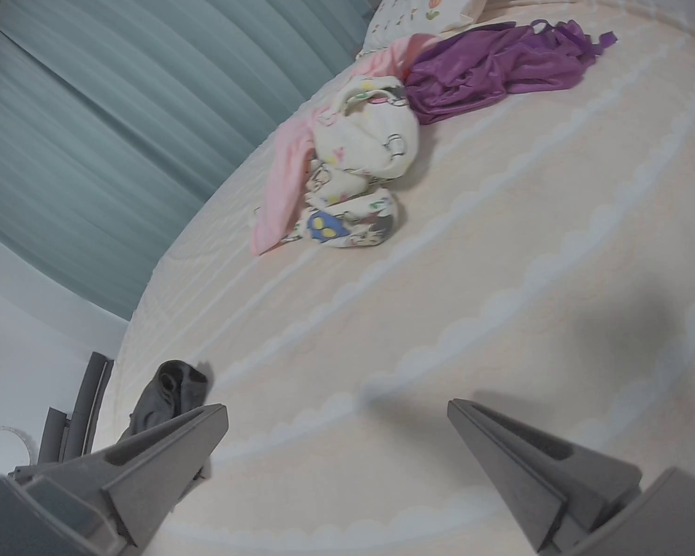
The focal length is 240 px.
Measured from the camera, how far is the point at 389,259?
0.599ft

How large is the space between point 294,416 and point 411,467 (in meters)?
0.091

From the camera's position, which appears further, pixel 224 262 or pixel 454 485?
pixel 224 262

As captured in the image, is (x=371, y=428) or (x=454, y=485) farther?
(x=371, y=428)

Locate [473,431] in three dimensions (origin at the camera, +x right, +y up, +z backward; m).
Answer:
(0.045, -0.053, -0.071)

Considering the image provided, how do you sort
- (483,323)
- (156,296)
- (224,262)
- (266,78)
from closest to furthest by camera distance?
(483,323)
(224,262)
(156,296)
(266,78)

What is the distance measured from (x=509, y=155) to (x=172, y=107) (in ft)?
5.380

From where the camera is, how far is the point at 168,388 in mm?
223

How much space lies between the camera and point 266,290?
0.264 m

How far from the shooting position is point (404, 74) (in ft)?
0.841

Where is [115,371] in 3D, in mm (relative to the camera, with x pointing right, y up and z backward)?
(-982, -394, -720)

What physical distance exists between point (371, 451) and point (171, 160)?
5.728 ft

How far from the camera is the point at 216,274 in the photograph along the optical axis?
40.3 centimetres

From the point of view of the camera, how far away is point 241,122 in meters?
1.185

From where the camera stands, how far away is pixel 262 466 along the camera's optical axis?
0.145m

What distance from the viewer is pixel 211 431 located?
7.0 cm

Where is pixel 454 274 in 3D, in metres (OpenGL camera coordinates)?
(0.066, 0.002, -0.144)

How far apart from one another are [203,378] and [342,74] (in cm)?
114.9

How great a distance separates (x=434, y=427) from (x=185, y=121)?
1687mm

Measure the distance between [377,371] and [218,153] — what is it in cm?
160.0

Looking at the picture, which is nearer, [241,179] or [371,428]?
[371,428]

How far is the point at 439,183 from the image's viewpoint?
19.2 cm

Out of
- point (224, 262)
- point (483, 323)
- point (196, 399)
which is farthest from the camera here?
point (224, 262)
